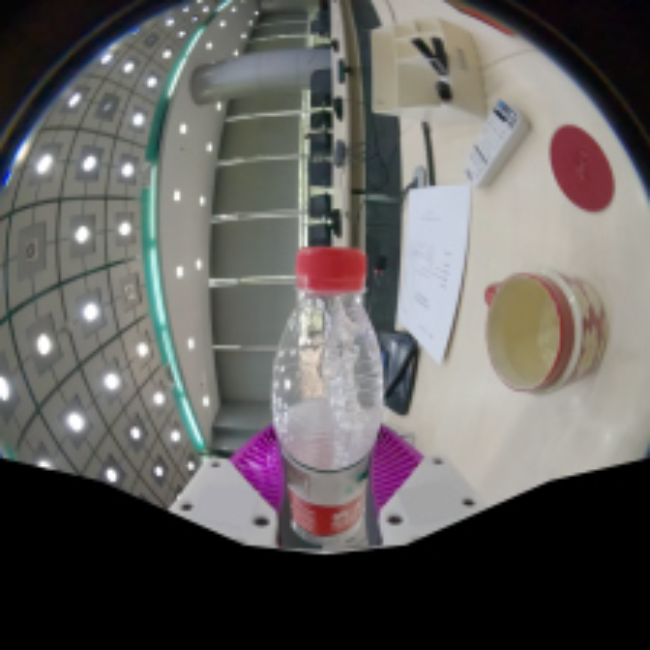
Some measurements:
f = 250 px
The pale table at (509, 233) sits 0.221 meters from the camera.
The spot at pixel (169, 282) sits 3.072 meters from the camera.
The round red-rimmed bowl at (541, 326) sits 0.133 meters from the camera.
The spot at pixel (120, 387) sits 1.879 meters from the camera.
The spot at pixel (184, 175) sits 3.026 meters from the camera.
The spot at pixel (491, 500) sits 0.209 meters from the camera.
